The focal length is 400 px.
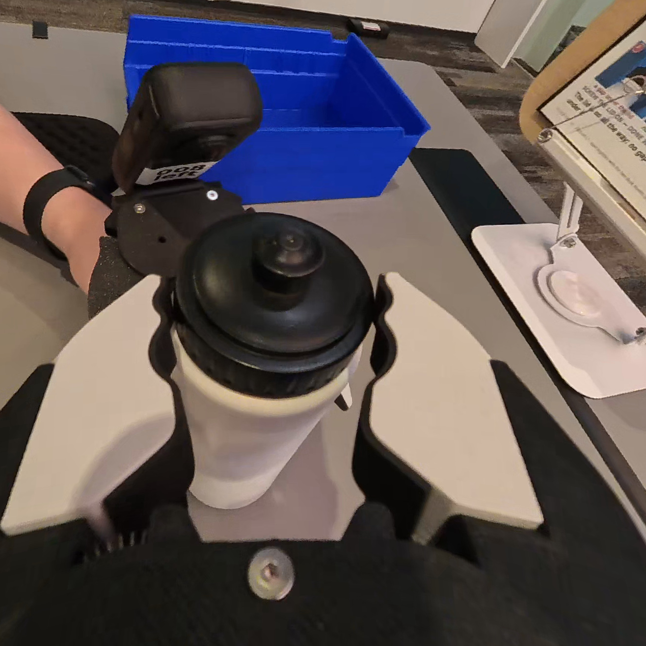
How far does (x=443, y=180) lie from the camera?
0.559 meters

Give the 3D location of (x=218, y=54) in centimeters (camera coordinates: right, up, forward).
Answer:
(-13.2, 33.3, 45.3)

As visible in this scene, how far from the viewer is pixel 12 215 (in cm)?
27.6

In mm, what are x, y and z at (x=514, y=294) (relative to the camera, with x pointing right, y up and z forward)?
(204, 35, 463)

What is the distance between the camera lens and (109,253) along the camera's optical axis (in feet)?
0.590

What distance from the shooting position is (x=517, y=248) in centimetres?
51.4

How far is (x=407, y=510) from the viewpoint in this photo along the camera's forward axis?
7.3 centimetres

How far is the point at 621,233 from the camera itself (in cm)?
34.2

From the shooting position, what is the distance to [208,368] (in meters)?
0.117

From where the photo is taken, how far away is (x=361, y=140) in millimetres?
393

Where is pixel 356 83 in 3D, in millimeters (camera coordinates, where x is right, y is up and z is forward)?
(38, 317, 507)

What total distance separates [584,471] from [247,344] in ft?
0.246

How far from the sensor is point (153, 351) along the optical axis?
0.091 meters

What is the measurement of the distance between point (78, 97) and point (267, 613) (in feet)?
1.941
